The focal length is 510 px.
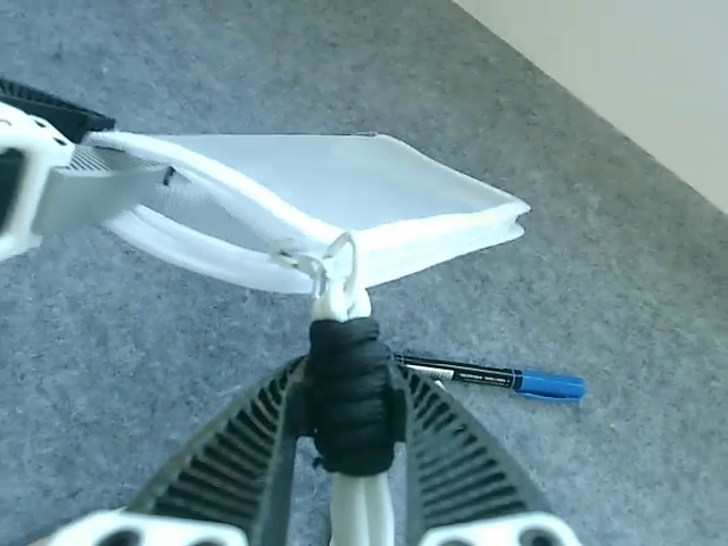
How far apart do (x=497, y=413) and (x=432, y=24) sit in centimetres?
37.5

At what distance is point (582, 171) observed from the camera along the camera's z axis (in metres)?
0.425

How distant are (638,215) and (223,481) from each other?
16.11 inches

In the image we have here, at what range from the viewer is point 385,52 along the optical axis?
1.479 ft

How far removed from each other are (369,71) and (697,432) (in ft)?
1.172

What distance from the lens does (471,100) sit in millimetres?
443

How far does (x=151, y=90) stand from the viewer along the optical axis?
0.365 m

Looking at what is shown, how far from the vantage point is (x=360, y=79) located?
1.393 feet

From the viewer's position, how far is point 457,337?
31.3 cm

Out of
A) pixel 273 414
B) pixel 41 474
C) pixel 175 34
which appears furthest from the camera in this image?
pixel 175 34

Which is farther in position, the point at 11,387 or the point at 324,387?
the point at 11,387

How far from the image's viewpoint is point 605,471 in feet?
0.951

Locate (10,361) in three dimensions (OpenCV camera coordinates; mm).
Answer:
(-179, 43, 250)

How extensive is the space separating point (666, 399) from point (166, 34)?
44.2 centimetres

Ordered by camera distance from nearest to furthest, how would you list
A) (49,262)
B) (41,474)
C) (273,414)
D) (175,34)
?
(273,414) < (41,474) < (49,262) < (175,34)

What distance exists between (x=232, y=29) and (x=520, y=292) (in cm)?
31.2

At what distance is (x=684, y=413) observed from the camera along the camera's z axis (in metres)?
0.323

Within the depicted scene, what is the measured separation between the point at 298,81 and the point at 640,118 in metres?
0.296

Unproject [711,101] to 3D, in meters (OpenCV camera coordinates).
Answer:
(0.265, -0.136, 0.407)

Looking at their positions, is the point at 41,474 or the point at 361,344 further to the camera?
the point at 41,474

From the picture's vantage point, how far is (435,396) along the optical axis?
0.109m

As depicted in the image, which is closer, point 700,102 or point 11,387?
point 11,387

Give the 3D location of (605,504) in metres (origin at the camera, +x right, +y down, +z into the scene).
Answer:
(0.124, 0.125, 0.280)
